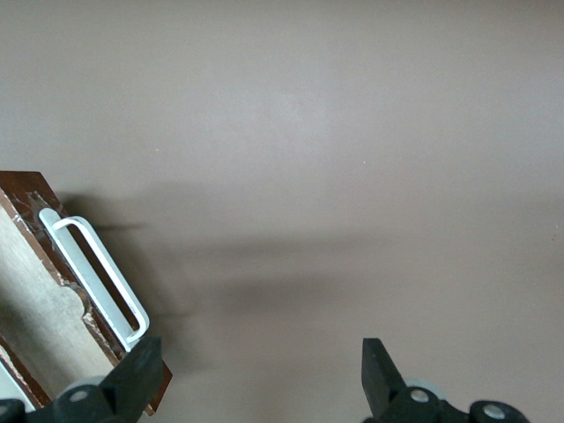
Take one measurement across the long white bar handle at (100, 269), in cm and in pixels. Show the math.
True size ≈ 4.6 cm
Endpoints: (81, 283), (114, 261)
Size in pixels = sqrt((114 - 81)^2 + (283 - 261)^2) = 40 px
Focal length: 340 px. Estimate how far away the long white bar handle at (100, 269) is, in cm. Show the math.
Distance = focal length * true size / size in pixels = 340 * 4.6 / 40 = 39.1 cm
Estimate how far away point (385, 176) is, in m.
0.563
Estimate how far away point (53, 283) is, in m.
0.427
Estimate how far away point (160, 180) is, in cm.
55.5
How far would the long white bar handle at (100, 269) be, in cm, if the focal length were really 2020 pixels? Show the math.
Distance = focal length * true size / size in pixels = 2020 * 4.6 / 40 = 232.3 cm
